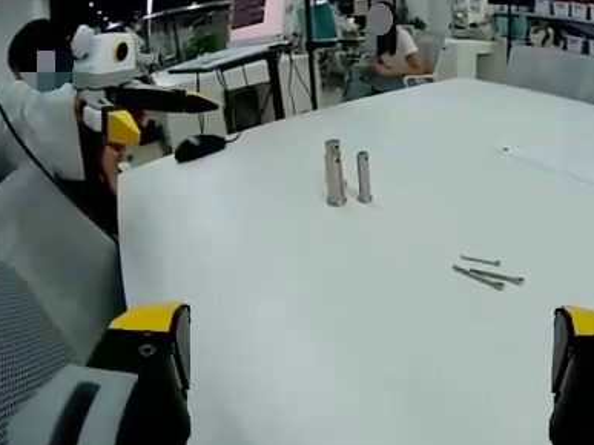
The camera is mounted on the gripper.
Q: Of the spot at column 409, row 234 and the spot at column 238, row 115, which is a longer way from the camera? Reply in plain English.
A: The spot at column 238, row 115, by depth.
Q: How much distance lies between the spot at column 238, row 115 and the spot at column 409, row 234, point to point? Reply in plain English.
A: Around 249.0 cm, point to point.
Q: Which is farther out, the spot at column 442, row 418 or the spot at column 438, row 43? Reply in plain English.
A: The spot at column 438, row 43 is further away.
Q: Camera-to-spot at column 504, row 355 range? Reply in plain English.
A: 18.5 cm or so.
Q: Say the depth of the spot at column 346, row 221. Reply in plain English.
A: Its depth is about 36.6 cm.
